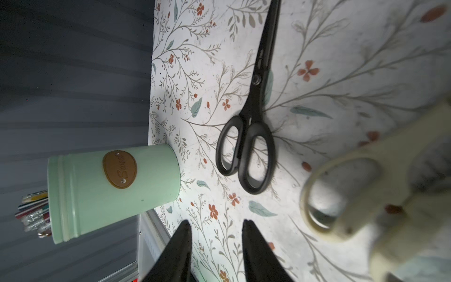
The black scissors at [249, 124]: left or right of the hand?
For alignment with the black scissors at [249, 124], the direction of travel is right.
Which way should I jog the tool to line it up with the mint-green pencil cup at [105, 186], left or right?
Aligning the TCP with the mint-green pencil cup at [105, 186] requires a shift to the left.
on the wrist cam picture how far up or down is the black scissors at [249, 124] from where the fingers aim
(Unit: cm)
In the wrist view, the vertical jog that puts the tool tip in line with the black scissors at [249, 124] is 3.0 centimeters up.
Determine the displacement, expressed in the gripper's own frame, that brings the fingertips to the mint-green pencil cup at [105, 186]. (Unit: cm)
In the end effector's own frame, reaching the mint-green pencil cup at [105, 186] takes a move of 14.4 centimeters left, 5.2 centimeters down and 8.9 centimeters forward.
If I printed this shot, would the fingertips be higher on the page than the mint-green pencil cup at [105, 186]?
No.
